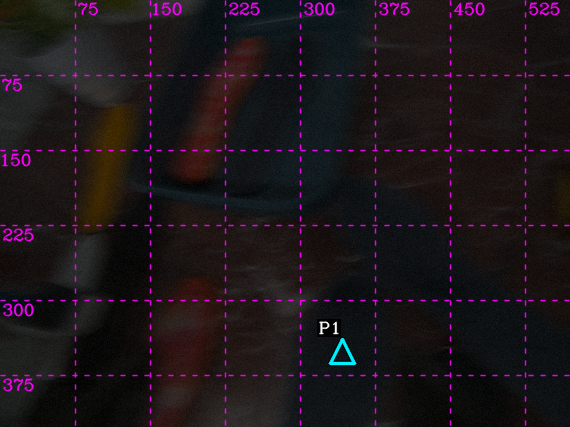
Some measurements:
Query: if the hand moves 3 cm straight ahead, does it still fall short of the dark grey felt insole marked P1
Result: Yes
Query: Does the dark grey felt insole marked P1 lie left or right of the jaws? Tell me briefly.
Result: I'd say right.
